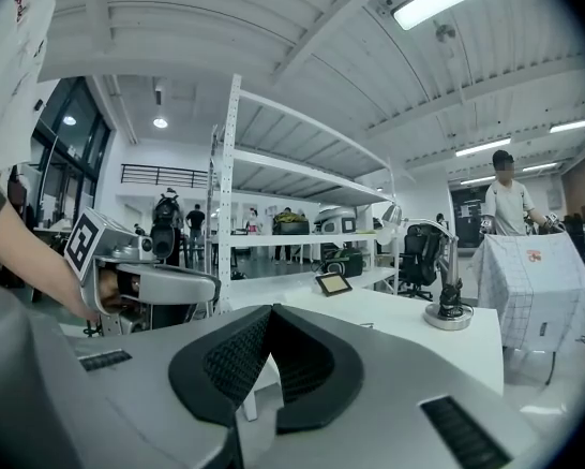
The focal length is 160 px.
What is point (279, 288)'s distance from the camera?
1.060 metres

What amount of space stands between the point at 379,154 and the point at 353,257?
3.254 meters

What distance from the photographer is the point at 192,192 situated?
528.5cm

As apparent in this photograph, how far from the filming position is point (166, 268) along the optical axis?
6.78 inches

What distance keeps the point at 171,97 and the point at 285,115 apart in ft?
15.361

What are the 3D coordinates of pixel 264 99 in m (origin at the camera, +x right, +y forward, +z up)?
(-0.159, 0.807, 0.843)

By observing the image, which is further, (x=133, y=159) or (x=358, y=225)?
(x=133, y=159)

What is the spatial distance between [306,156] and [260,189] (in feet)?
2.105

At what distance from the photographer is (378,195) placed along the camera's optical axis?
155.4 centimetres

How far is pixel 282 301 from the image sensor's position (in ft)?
2.107

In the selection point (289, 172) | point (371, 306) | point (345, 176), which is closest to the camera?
point (371, 306)

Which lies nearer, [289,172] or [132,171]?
[289,172]

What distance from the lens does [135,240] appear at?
15.2cm

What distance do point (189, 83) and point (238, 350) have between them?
5.071 m

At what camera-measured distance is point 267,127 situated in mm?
1080

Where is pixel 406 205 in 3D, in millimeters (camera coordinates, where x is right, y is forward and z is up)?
(3579, 4531, 845)

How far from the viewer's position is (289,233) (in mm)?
1309

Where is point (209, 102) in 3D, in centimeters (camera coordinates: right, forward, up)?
(-219.8, 324.8, 360.6)

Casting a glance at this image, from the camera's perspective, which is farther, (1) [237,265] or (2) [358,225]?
(1) [237,265]

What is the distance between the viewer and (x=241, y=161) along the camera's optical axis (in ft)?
2.415

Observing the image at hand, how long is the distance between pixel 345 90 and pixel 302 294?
8.216ft

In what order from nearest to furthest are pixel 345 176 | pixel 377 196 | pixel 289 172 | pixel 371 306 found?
pixel 371 306, pixel 289 172, pixel 377 196, pixel 345 176

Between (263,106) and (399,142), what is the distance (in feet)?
11.085
